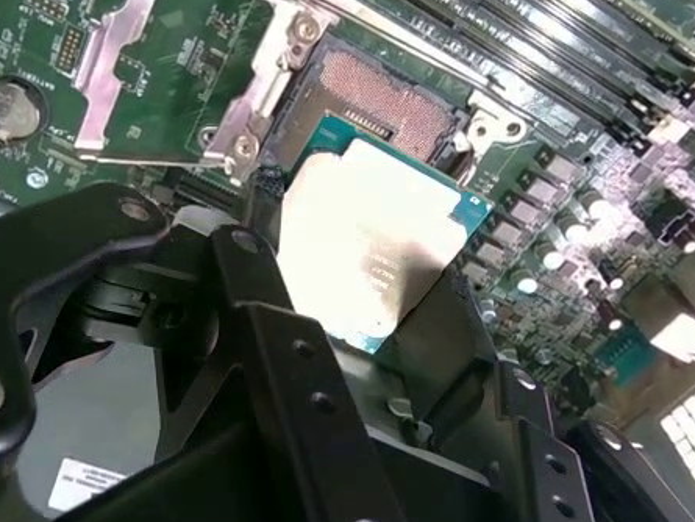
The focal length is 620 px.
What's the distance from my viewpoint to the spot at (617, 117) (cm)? 22.6 centimetres
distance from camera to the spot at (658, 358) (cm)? 27.3 centimetres
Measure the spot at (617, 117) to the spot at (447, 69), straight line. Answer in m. 0.064 metres
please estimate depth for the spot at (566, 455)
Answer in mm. 102 millimetres
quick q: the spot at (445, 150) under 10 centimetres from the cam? no
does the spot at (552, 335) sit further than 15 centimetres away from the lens yes
